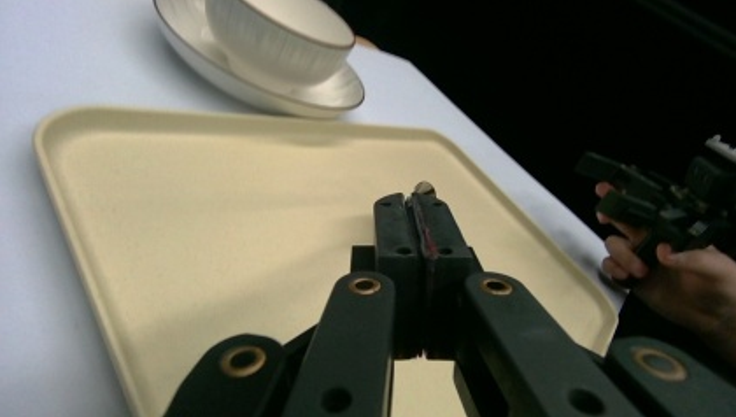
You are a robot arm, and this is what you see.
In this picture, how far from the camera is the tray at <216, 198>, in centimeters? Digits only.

21

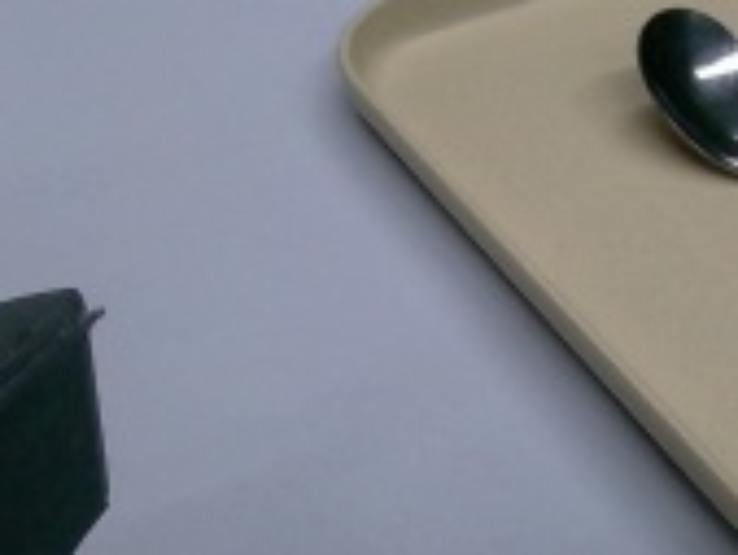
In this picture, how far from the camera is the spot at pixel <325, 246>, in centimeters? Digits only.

22

